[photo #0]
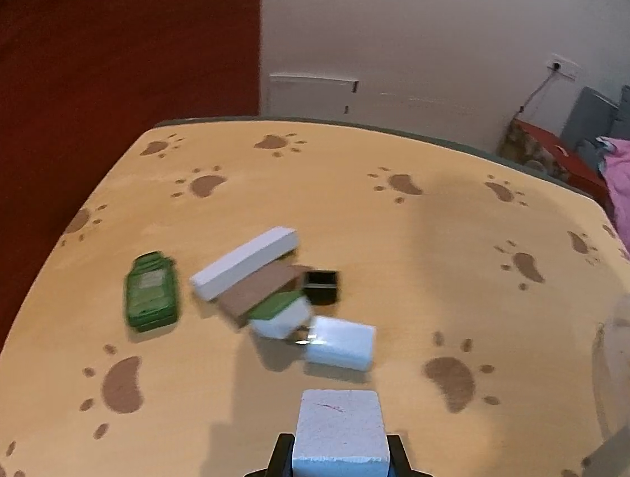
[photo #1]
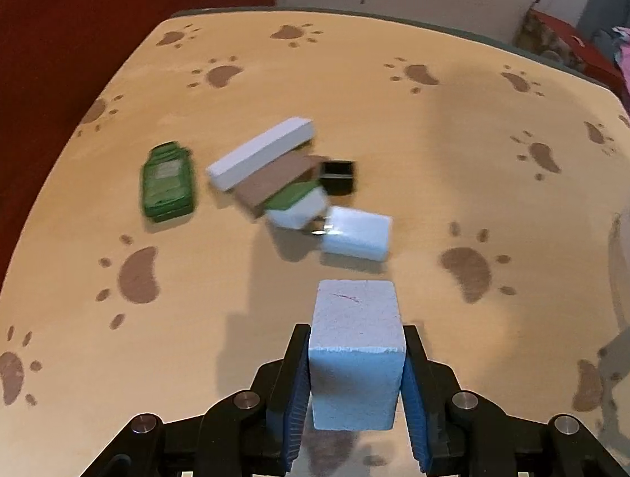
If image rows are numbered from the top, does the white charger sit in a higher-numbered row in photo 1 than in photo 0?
no
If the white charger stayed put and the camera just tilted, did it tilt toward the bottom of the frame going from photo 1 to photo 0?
no
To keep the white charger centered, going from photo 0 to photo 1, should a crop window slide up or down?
up
